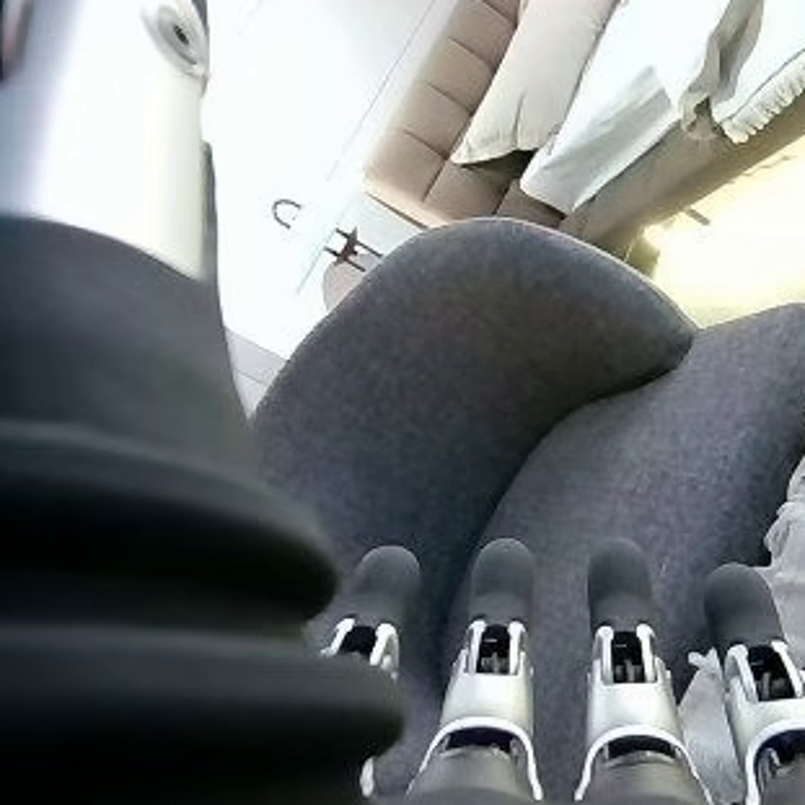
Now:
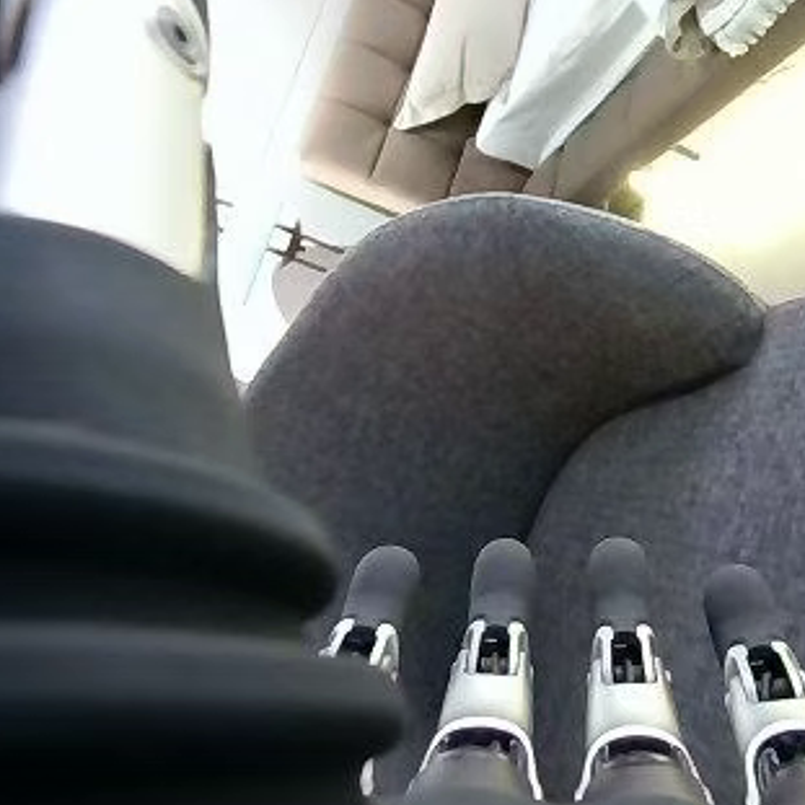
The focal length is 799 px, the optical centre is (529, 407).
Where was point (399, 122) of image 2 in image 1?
[456, 157]
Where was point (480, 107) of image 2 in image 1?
[528, 154]
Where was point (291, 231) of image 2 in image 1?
[347, 236]
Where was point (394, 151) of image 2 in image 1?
[448, 181]
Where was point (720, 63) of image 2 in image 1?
[727, 146]
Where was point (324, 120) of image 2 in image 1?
[391, 147]
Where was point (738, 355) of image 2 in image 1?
[670, 361]
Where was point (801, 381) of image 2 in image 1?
[701, 379]
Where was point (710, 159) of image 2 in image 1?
[718, 226]
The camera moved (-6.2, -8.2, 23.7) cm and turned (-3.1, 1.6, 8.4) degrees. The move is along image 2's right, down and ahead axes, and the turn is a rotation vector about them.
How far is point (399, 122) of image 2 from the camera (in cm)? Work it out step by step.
Same point in image 1: (456, 157)
Lens distortion: small
Corrected for the turn = (456, 157) rotated by (3.1, -1.6, -8.4) degrees = (392, 123)
Shift in x = 392 − 399 = -7 px, too small to triangulate
Depth by eye ≈ 243.1 cm
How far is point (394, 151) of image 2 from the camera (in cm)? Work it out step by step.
Same point in image 1: (448, 181)
Lens distortion: small
Corrected for the turn = (448, 181) rotated by (3.1, -1.6, -8.4) degrees = (388, 149)
Shift in x = 388 − 394 = -6 px, too small to triangulate
Depth by eye ≈ 242.3 cm
